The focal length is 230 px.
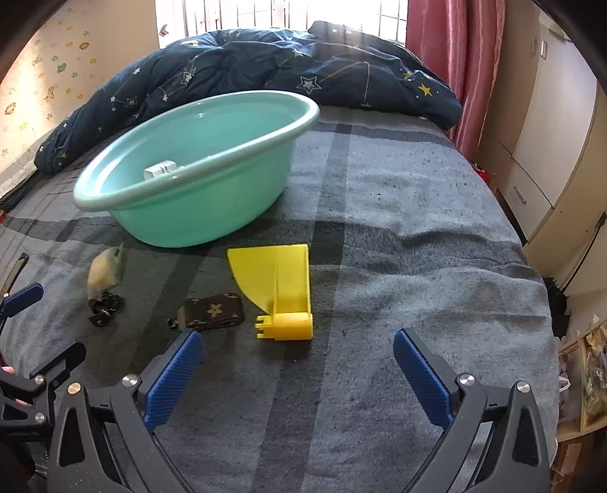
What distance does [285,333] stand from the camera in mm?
141

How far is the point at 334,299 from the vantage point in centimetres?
16.4

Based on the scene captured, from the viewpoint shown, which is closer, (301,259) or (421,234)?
(301,259)

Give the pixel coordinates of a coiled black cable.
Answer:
(104, 309)

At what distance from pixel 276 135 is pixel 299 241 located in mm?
94

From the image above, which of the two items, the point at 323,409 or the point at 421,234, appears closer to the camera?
the point at 323,409

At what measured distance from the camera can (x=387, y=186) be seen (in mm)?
251

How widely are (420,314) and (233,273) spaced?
5.50 inches

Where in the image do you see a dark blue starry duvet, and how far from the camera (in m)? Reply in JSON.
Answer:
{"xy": [265, 68], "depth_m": 0.412}

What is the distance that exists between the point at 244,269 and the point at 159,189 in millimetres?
87

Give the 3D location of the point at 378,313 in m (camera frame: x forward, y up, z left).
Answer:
(0.153, -0.035, -0.054)

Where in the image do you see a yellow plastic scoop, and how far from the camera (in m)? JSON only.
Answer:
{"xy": [281, 288], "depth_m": 0.160}

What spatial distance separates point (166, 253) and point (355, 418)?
208 millimetres

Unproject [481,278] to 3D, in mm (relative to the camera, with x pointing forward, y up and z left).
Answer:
(145, -13, -145)

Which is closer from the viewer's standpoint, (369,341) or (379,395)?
(379,395)

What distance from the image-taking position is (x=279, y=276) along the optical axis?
0.542 ft

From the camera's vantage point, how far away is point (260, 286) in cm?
16.5

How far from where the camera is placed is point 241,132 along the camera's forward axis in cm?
28.6

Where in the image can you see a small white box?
(161, 169)

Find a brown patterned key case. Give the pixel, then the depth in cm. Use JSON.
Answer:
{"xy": [213, 310], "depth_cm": 15.2}

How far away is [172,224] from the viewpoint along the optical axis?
0.520 ft

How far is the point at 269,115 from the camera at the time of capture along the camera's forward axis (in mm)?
255

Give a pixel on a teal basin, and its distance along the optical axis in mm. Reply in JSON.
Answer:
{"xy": [178, 212], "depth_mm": 150}
